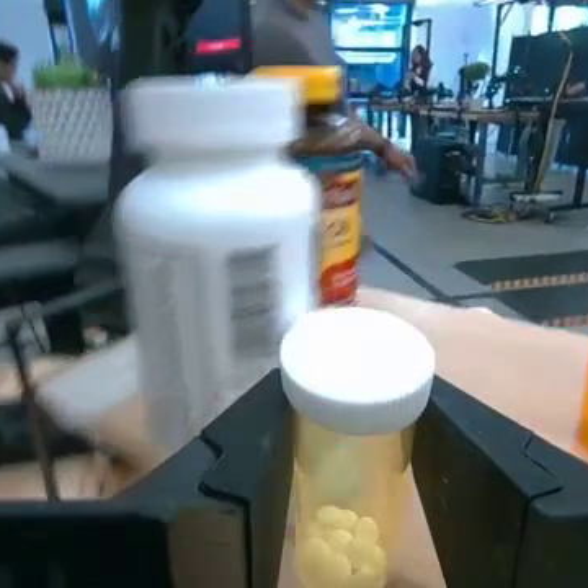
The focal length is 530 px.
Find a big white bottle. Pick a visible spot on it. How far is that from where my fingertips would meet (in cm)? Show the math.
Where the fingertips would meet: pixel (356, 384), depth ≈ 10.9 cm
Big white bottle: pixel (216, 218), depth ≈ 15.1 cm
Ahead = object depth - fingertip depth = 15.1 - 10.9 = 4.2 cm
Right of the fingertips ≈ -3.6 cm
Down from the fingertips ≈ -4.0 cm
Straight-line distance = √(ahead² + right² + down²) = √(4.2² + (-3.6)² + (-4.0)²) = 6.8 cm
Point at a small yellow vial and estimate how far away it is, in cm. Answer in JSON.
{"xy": [358, 358], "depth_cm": 8.9}
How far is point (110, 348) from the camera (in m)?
0.275
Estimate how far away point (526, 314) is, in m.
2.670
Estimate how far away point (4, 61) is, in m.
3.458
